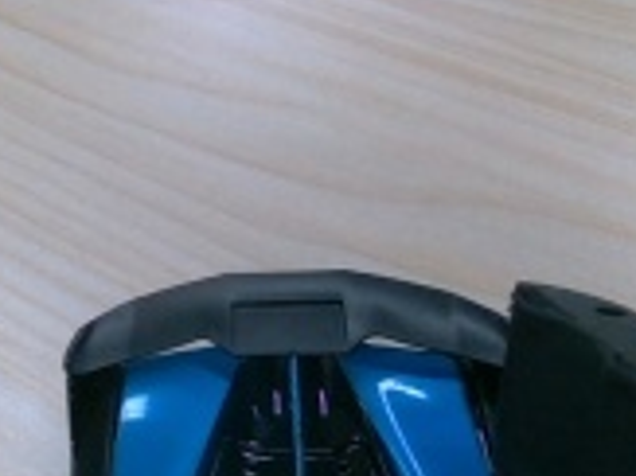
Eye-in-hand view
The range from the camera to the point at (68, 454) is 5.8 inches.
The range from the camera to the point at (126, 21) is 8.8 inches.
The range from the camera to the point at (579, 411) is 3.4 inches.
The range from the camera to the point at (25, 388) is 6.1 inches.
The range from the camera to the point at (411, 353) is 4.6 inches.
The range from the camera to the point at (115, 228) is 7.1 inches.
